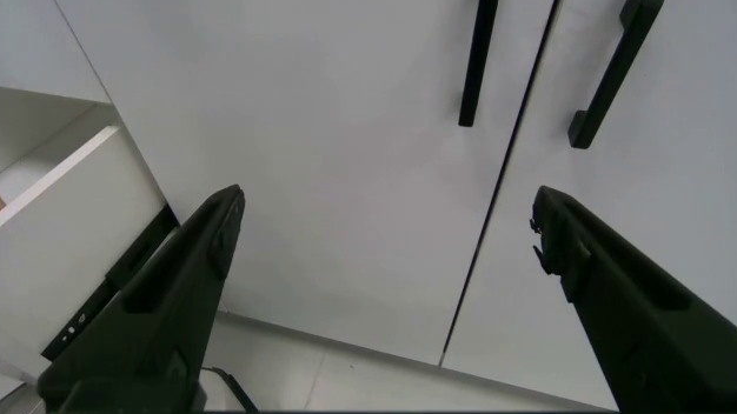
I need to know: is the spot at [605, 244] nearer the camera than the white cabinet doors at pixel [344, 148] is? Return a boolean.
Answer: True
